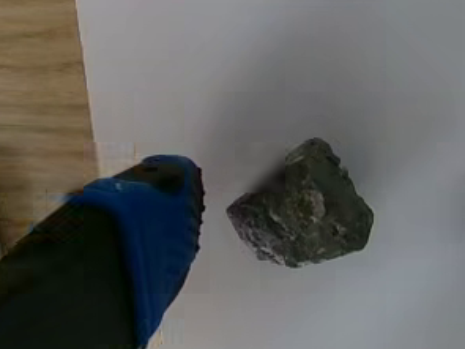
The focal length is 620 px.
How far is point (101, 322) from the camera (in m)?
0.09
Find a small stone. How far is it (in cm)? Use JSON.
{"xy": [305, 215], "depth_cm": 10.5}
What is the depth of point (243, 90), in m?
0.12
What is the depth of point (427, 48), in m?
0.11
